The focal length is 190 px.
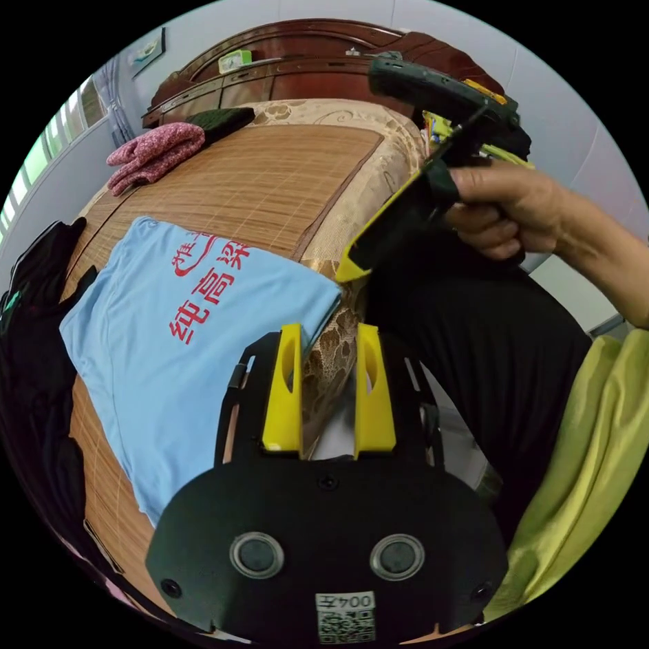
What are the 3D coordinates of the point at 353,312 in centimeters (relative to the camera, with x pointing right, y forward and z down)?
(4.4, 29.5, -1.9)

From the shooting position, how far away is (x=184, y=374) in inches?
7.15

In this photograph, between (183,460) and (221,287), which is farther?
(221,287)

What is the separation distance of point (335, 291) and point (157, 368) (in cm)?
24.2

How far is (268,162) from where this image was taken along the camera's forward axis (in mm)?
402

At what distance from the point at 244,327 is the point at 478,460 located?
1.219 metres

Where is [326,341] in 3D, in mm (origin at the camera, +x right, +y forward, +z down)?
(3, 251, 21)

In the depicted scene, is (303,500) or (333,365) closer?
(303,500)

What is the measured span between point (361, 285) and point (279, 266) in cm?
13.4

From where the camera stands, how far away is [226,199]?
33.1 cm

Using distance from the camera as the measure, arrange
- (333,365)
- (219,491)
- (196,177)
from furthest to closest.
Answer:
(196,177) → (333,365) → (219,491)

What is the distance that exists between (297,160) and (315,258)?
35.8 centimetres

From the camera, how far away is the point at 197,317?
0.685 ft

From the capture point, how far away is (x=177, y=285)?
0.225m

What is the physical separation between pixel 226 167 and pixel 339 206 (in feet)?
1.314

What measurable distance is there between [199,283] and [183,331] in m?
0.069

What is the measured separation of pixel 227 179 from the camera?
0.371m

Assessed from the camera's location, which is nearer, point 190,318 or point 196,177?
point 190,318

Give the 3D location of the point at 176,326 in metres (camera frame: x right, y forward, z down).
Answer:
(-0.185, 0.202, 0.001)

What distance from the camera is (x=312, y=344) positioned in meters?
0.226

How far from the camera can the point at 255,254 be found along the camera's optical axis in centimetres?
24.5

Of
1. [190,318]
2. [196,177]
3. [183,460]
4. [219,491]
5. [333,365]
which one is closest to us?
[219,491]

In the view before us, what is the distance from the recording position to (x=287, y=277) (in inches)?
9.40
